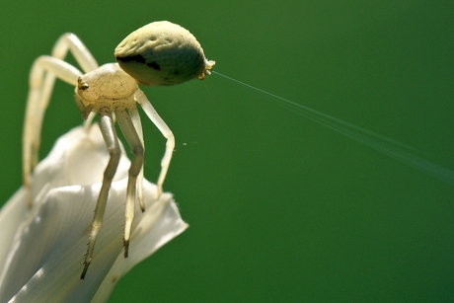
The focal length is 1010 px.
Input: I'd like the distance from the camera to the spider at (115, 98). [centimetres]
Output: ~6.3 cm.
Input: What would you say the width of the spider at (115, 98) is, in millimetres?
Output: ~10 mm.
